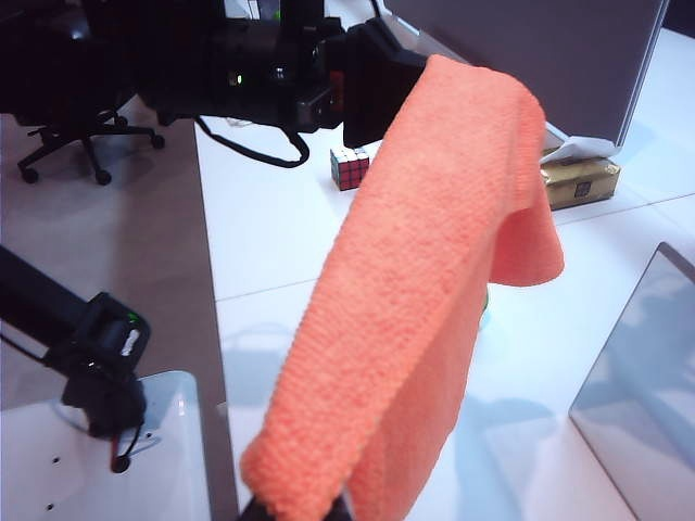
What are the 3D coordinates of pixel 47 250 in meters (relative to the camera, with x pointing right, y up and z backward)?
(-1.256, 0.035, -2.034)

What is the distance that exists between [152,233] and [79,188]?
0.612 m

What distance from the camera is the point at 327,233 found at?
2.583ft

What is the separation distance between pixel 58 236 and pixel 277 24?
86.50 inches

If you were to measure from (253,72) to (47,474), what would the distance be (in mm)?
468

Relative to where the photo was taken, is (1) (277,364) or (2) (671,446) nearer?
(2) (671,446)

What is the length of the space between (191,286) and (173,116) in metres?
1.610

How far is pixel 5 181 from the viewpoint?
246.7 centimetres

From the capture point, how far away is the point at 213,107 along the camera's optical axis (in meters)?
0.283

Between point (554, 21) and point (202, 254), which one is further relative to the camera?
point (202, 254)

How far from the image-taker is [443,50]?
1.370 metres

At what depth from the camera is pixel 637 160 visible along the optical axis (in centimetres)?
92.4

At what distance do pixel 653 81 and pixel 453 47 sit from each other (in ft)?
1.640

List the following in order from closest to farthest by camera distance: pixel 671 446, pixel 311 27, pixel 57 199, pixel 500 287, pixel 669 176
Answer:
pixel 311 27 → pixel 671 446 → pixel 500 287 → pixel 669 176 → pixel 57 199

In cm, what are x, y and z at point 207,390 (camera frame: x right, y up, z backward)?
(-43.5, -39.2, -147.6)

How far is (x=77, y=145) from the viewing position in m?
2.748

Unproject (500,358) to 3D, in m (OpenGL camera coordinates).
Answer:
(0.173, -0.118, -0.586)

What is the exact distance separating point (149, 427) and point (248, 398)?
107mm

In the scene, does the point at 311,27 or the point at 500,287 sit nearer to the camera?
the point at 311,27

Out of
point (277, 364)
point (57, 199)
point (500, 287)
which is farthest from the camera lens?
point (57, 199)

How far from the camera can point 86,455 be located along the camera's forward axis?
512 mm

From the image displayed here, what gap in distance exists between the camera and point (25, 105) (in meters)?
0.282

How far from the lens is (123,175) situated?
2486 millimetres
